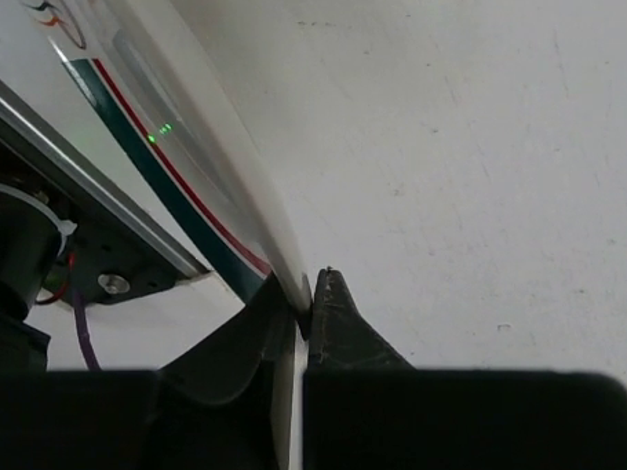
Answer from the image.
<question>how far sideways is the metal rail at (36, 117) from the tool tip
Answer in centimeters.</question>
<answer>left 13.0 cm</answer>
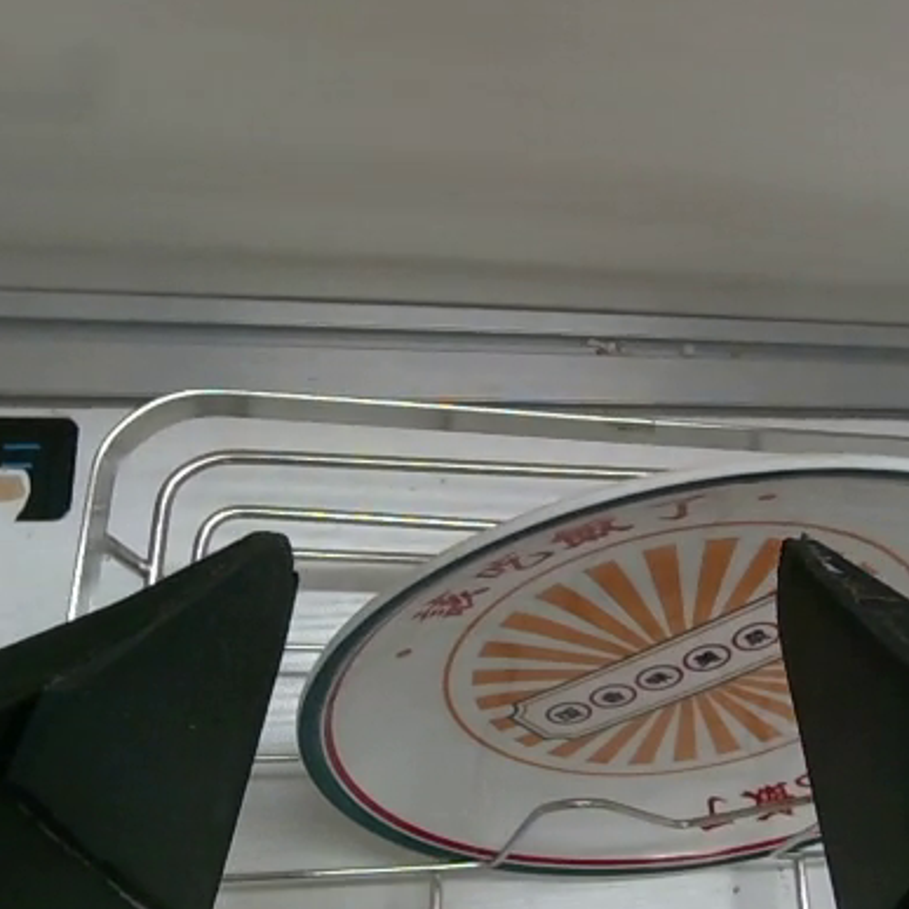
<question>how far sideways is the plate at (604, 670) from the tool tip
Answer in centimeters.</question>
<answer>right 1.5 cm</answer>
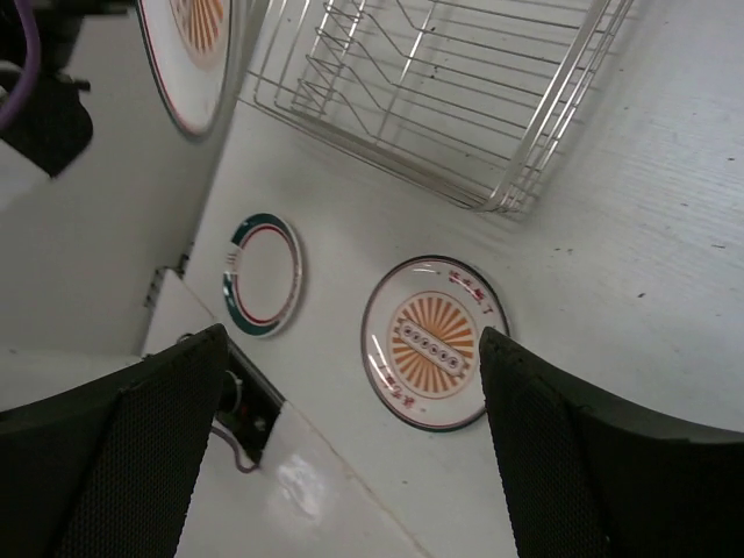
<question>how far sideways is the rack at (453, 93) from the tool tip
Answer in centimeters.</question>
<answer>right 9.1 cm</answer>
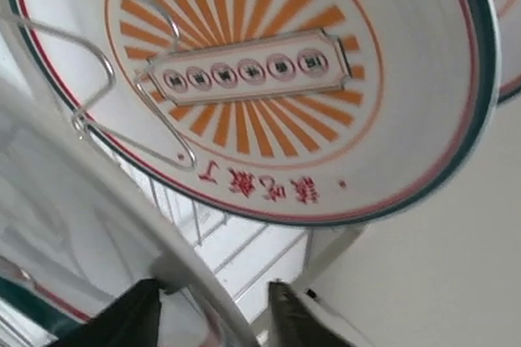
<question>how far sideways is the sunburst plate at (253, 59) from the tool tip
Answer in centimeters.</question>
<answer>right 1.4 cm</answer>
